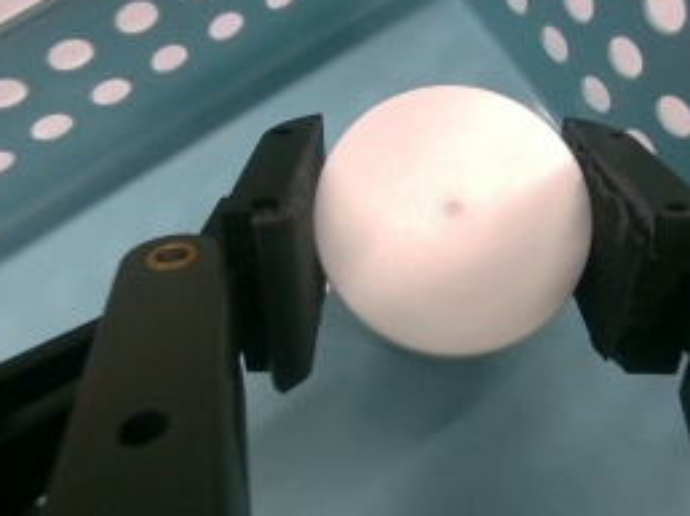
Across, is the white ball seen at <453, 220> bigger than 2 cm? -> Yep.
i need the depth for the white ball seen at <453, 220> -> About 3.0 in from the camera.
